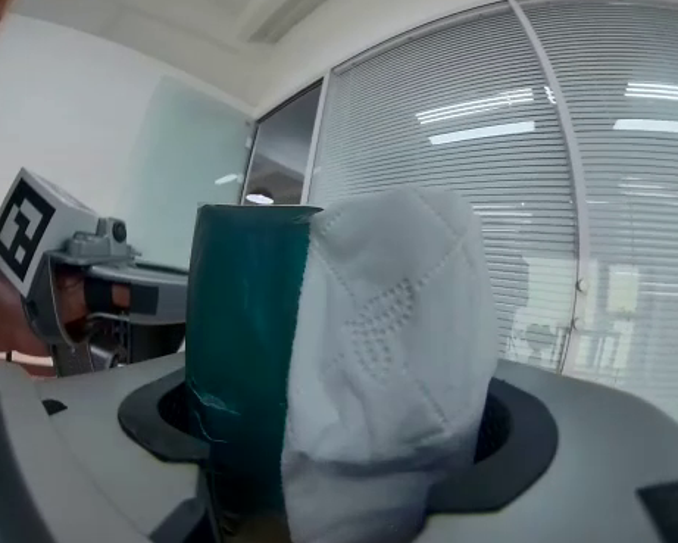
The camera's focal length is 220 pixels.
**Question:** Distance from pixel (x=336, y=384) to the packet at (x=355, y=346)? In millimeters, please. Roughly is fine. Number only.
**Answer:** 15

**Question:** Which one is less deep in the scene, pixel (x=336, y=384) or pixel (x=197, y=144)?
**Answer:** pixel (x=336, y=384)

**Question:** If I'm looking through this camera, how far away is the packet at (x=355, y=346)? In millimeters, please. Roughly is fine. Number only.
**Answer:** 68

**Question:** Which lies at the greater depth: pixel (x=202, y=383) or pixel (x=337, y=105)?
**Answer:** pixel (x=337, y=105)

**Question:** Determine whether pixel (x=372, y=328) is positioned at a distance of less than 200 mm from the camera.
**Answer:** yes

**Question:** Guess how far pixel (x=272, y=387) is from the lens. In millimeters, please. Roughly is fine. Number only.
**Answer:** 68

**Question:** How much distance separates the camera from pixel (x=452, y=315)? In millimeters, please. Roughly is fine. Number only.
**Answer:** 66

